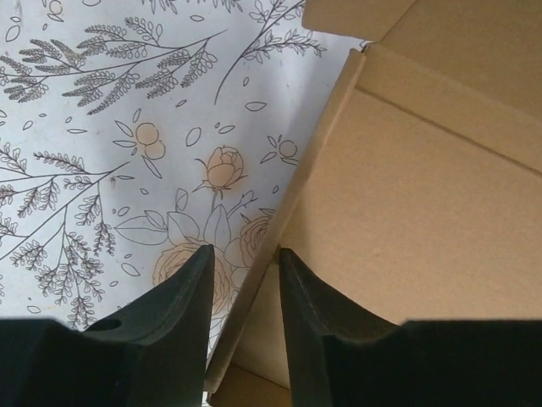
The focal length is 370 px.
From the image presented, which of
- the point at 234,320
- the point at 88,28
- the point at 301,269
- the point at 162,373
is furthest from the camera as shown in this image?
the point at 88,28

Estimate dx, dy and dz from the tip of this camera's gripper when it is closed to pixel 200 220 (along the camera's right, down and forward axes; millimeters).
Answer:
(-24, -12, 19)

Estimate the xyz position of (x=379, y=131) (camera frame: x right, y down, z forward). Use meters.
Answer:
(0.044, -0.029, 0.150)

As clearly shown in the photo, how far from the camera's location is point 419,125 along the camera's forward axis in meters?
0.149

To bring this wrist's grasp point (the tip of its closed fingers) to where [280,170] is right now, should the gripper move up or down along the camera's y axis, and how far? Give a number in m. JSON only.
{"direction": "up", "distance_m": 0.035}

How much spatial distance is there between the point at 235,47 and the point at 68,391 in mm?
148

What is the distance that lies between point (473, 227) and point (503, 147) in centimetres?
3.4

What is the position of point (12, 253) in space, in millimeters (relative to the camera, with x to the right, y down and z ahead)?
(-128, 25, 173)

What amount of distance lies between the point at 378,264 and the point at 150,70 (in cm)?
13.0

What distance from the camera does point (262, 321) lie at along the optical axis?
16.8cm

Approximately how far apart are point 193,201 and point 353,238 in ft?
0.240

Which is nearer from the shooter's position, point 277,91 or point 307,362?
point 307,362

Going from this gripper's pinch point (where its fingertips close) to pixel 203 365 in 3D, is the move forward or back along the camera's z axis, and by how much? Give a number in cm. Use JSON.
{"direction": "back", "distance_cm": 3.7}

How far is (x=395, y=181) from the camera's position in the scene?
15.2cm

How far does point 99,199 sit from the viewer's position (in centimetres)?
16.8

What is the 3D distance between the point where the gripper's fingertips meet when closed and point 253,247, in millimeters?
21

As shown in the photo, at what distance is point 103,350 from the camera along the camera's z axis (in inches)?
1.65

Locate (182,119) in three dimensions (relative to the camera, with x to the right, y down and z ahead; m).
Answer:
(-0.040, -0.038, 0.161)

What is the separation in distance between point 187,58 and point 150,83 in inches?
0.79

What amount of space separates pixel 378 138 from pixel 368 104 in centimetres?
1.4

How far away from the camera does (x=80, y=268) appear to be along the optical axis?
17.3 centimetres

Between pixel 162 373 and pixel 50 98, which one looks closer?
pixel 162 373

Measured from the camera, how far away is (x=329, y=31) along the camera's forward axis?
0.505 ft

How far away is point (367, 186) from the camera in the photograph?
0.500 feet

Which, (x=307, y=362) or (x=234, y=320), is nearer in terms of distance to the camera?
(x=307, y=362)

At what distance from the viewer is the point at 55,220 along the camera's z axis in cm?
17.0

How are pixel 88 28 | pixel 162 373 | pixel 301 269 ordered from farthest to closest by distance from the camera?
pixel 88 28, pixel 301 269, pixel 162 373
